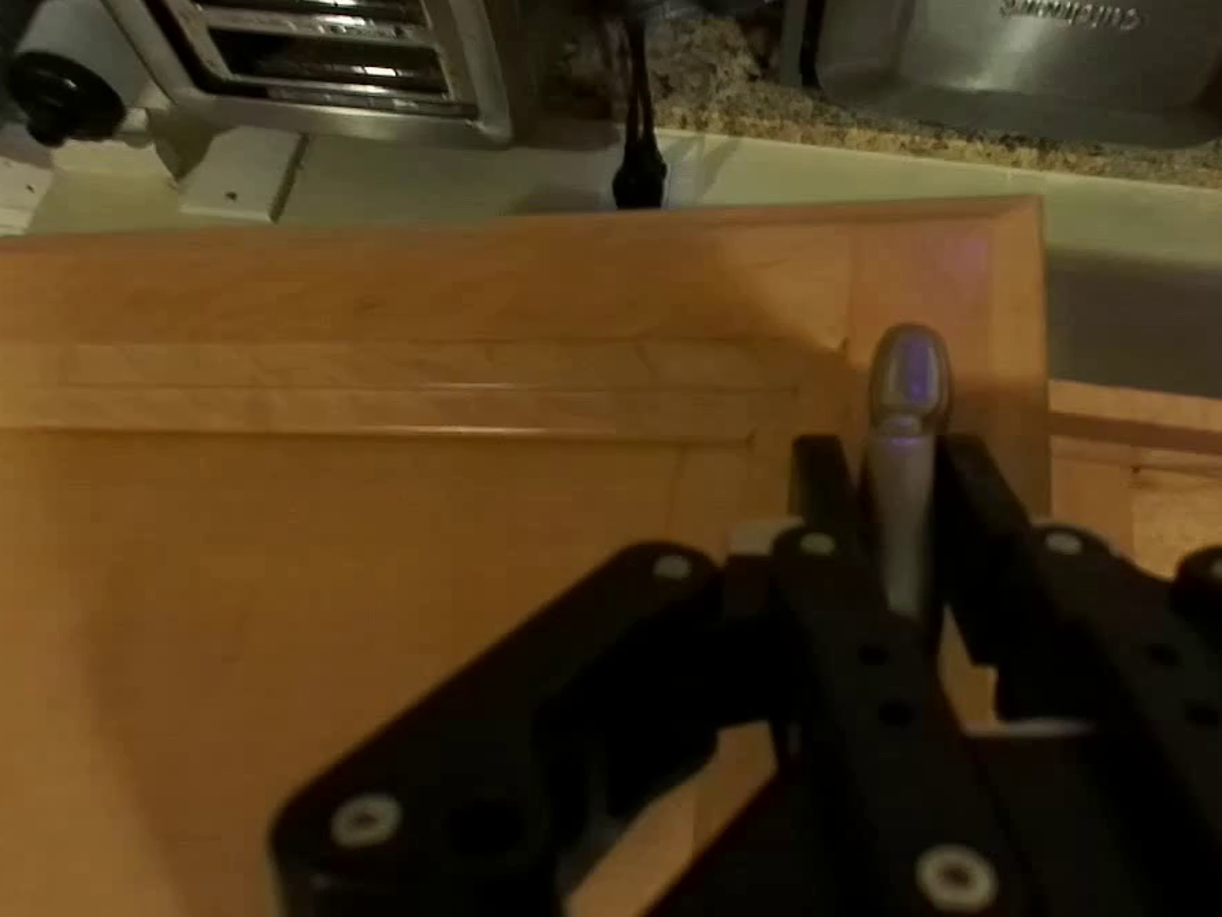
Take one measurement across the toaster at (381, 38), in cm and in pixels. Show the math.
Actual span ≈ 26.8 cm
Edge pixels: (130, 38), (560, 38)
Span in the image = 560 - 130 = 430 px
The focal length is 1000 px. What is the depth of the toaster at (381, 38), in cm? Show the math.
Distance = focal length * actual span / span in the image = 1000 * 26.8 / 430 = 62.3 cm
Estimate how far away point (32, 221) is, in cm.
72.7
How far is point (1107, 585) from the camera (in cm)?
11.7
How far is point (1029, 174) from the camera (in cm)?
76.3
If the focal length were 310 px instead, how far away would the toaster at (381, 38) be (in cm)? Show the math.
Distance = focal length * actual span / span in the image = 310 * 26.8 / 430 = 19.3 cm
